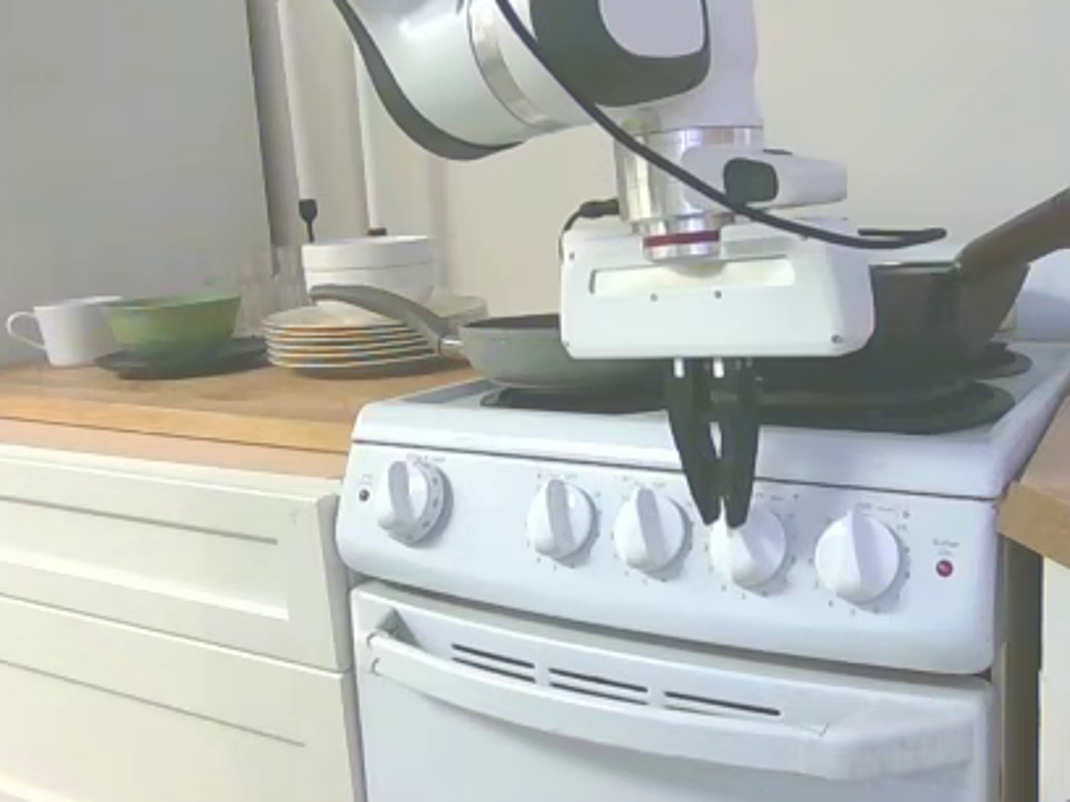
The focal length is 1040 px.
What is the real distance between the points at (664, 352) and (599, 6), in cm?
20.6
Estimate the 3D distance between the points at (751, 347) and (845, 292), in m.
0.06
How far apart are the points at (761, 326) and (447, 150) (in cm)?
19.9
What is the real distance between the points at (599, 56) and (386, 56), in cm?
13.6
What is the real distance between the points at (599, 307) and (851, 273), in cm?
16.4
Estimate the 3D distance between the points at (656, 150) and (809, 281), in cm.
10.8
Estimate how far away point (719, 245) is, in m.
0.57
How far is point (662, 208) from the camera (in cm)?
55.9
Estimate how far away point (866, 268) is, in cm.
55.2
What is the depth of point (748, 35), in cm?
56.8
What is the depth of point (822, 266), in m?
0.53
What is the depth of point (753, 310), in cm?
56.0
